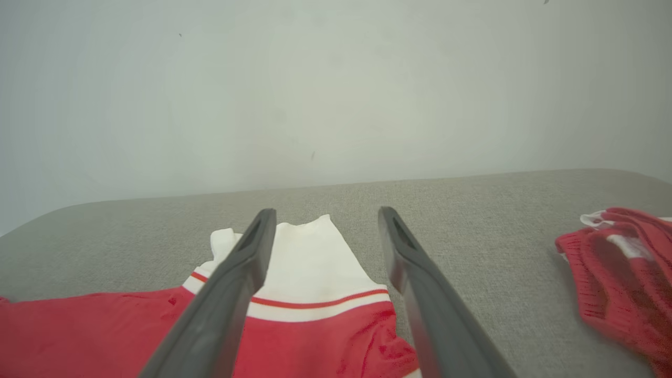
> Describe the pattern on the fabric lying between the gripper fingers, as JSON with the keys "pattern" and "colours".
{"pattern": "stripes between solid blocks of colour", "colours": ["red", "white"]}
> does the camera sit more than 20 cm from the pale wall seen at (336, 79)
yes
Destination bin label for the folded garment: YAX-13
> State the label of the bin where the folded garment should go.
The folded garment should go in the bin labelled YAX-13.
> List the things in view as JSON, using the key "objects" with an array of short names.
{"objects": ["red and white garment", "crumpled knitted item", "gripper fingers", "grey surface", "pale wall"]}
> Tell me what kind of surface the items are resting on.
They are resting on a flat grey surface in front of a pale wall.
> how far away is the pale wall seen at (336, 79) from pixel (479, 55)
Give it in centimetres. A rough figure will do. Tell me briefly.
23 cm or so.
